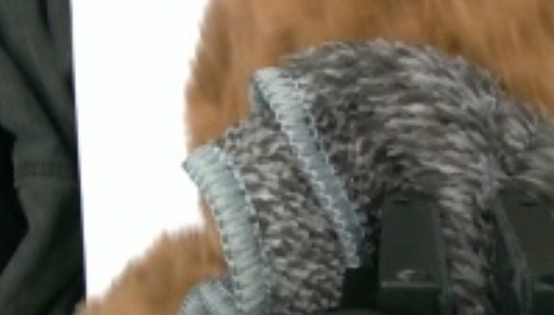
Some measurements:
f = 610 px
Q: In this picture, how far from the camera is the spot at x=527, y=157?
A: About 4.4 inches
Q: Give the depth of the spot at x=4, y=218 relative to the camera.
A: About 13.0 inches
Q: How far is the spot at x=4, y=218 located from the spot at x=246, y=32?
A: About 8.7 inches
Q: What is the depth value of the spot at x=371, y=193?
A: About 4.0 inches
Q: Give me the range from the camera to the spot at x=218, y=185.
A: About 4.1 inches
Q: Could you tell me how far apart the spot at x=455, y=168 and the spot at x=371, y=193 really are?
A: About 0.6 inches
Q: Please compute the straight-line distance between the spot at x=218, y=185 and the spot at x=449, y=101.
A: About 1.7 inches
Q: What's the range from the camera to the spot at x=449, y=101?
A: About 4.3 inches
